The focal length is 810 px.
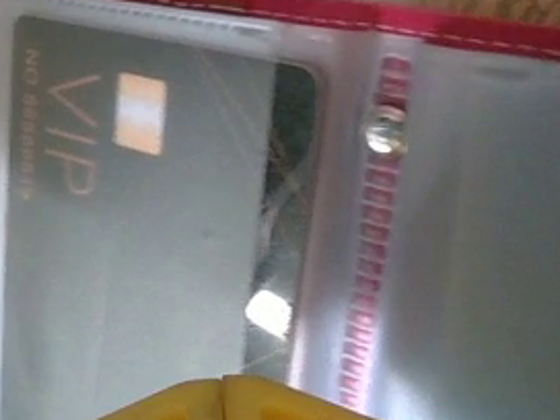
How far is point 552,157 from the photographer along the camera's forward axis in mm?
96

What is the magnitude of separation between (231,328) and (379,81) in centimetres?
4.5

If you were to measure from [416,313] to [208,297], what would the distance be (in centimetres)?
3.3

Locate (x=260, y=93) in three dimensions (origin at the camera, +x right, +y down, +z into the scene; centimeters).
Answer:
(-0.3, -1.7, 11.3)

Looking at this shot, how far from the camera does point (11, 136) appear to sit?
14.1 centimetres

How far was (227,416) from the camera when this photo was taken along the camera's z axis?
8.2 centimetres

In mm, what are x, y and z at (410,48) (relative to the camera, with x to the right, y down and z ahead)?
(16, -21, 102)

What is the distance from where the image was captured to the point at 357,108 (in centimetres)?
10.7

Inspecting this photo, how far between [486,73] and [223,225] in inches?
1.78

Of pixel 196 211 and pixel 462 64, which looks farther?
pixel 196 211

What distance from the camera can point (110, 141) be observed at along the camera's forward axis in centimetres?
12.9

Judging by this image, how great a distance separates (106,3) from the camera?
4.87 inches

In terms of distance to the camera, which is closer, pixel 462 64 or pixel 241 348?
pixel 462 64

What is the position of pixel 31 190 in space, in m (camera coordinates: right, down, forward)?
(-0.044, -0.003, 0.141)

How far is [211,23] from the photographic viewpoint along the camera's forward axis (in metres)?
0.12

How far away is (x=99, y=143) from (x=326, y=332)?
0.05 meters

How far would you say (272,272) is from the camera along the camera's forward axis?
0.391ft

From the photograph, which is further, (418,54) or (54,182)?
(54,182)

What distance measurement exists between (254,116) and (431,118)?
26mm

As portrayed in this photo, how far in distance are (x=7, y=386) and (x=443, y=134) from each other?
0.334 ft

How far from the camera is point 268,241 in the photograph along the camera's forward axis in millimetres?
118
